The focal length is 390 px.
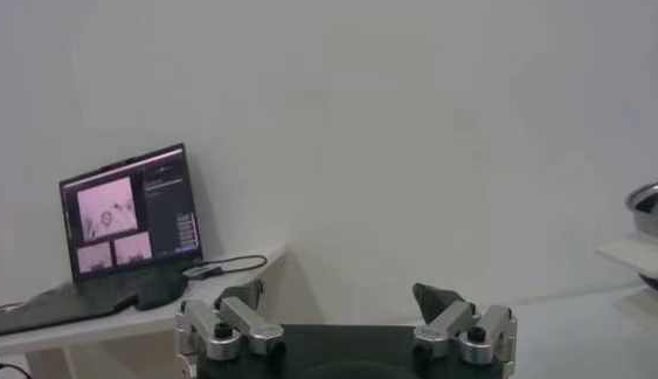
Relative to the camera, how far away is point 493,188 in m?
0.702

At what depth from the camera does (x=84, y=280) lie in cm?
90.6

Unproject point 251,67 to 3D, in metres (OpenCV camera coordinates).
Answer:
(-0.162, -0.255, 0.805)

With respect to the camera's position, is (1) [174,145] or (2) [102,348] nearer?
(1) [174,145]

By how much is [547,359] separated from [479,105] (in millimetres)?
422

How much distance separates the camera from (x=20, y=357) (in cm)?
107.6

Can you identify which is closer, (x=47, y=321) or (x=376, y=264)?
(x=47, y=321)

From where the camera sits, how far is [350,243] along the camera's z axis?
0.782 metres

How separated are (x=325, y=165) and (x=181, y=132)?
34.5 cm

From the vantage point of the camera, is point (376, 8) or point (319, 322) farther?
point (319, 322)

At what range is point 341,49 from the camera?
2.467 feet

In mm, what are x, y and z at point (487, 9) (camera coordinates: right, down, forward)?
(279, -314, 677)

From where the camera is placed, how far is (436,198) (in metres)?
0.730

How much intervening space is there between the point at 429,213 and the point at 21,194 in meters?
1.045

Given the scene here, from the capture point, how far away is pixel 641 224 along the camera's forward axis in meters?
0.367

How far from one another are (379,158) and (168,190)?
466 millimetres

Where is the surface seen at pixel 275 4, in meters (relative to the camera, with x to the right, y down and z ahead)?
(-0.109, -0.374, 0.777)

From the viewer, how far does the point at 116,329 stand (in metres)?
0.512

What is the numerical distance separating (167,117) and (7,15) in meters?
0.527

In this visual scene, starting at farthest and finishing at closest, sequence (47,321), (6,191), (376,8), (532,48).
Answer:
(6,191)
(376,8)
(532,48)
(47,321)

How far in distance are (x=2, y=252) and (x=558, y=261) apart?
4.457 ft

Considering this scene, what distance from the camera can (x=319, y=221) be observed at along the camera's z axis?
794 millimetres

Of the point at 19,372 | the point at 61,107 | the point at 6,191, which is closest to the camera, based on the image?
the point at 61,107
